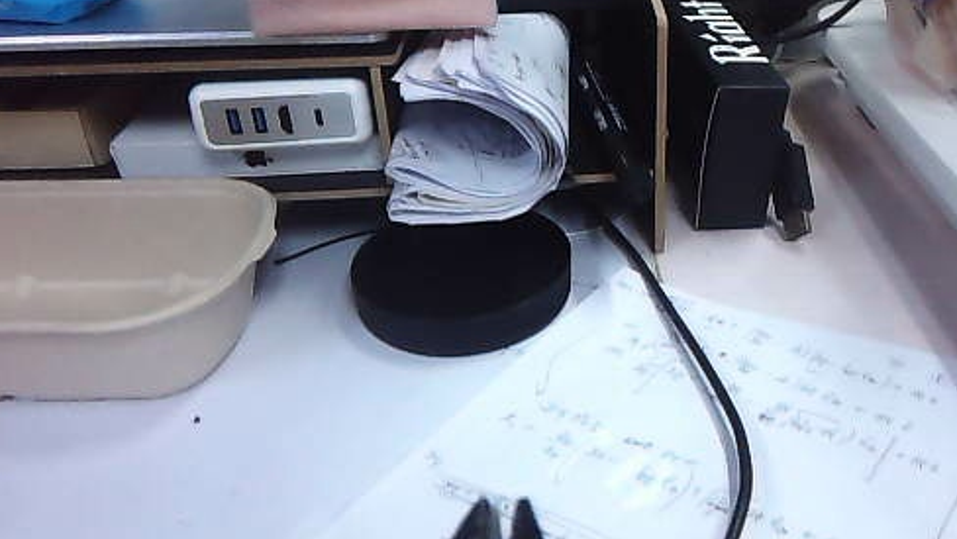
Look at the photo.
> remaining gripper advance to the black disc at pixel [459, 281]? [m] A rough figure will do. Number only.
0.25
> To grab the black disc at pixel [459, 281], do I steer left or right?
left
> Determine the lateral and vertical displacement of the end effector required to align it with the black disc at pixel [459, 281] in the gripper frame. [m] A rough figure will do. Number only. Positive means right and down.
[-0.05, 0.17]
